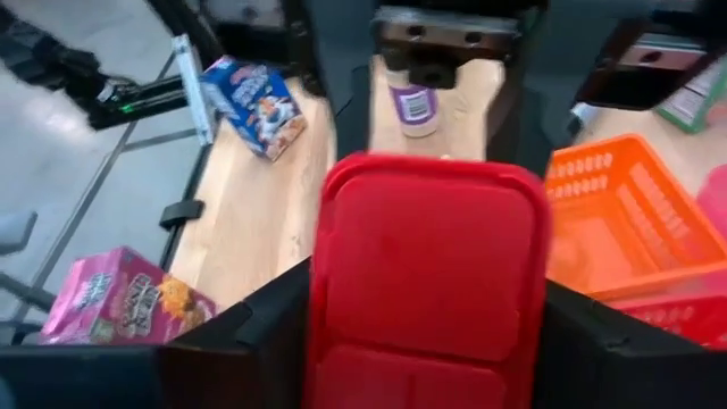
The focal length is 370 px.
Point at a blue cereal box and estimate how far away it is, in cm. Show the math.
Location: (245, 90)
Endpoints: (220, 59), (291, 142)
Apparent size = √((291 − 220)² + (142 − 59)²) = 109 px
Physical size ≈ 12.5 cm
Depth = focal length × physical size ÷ apparent size = 370 × 12.5 ÷ 109 = 42.4 cm
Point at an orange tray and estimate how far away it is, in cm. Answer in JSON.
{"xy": [637, 242], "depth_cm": 28.0}
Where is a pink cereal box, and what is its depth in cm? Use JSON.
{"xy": [125, 305], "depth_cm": 26.4}
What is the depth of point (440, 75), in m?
0.146
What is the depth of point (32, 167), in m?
2.336
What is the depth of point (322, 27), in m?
0.108
